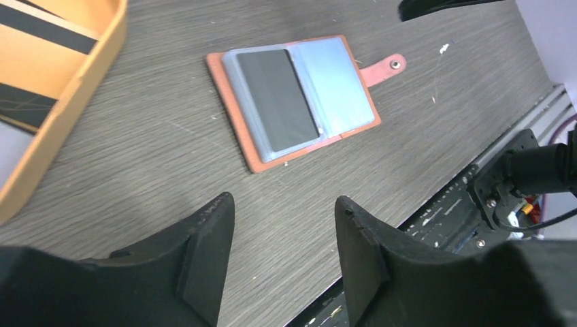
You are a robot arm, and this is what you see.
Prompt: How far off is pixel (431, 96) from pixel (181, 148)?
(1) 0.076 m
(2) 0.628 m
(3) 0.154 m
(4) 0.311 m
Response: 4

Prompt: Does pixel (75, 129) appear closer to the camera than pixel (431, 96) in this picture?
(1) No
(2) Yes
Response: 2

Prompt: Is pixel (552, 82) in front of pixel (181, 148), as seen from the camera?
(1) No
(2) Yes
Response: 1

